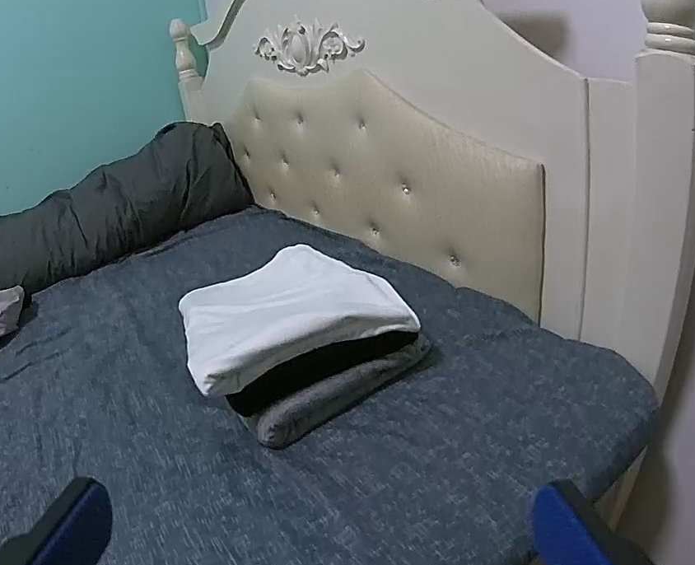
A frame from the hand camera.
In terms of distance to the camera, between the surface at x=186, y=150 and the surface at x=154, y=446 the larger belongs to the surface at x=186, y=150.
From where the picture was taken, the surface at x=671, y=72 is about 14.7 inches away.
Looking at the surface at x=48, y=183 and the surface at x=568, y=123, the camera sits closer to the surface at x=568, y=123.
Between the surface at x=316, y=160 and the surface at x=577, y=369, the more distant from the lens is the surface at x=316, y=160.
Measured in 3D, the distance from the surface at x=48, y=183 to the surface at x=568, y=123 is 51.1 inches.
